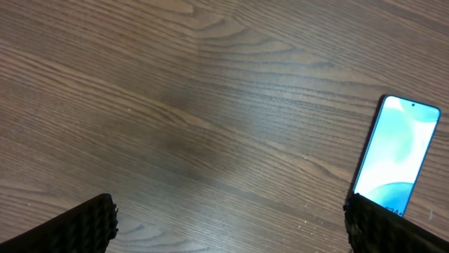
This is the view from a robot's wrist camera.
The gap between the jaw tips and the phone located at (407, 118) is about 12 inches.
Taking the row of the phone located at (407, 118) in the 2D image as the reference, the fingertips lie below it.
